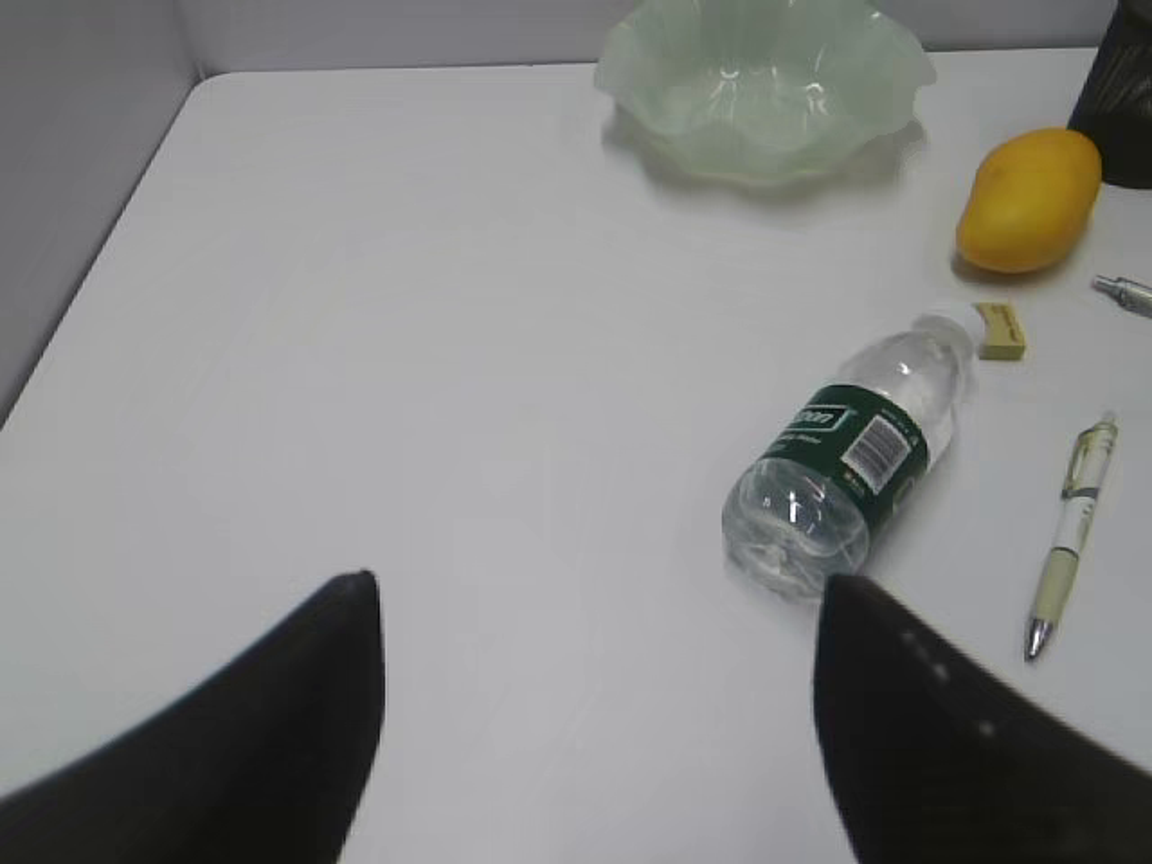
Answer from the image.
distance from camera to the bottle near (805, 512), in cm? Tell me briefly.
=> In this image, the depth of the bottle near (805, 512) is roughly 35.0 centimetres.
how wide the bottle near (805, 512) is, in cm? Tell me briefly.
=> The breadth of the bottle near (805, 512) is about 5.4 centimetres.
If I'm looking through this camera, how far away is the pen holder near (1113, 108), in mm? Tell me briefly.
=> The distance between the lens and the pen holder near (1113, 108) is 543 millimetres.
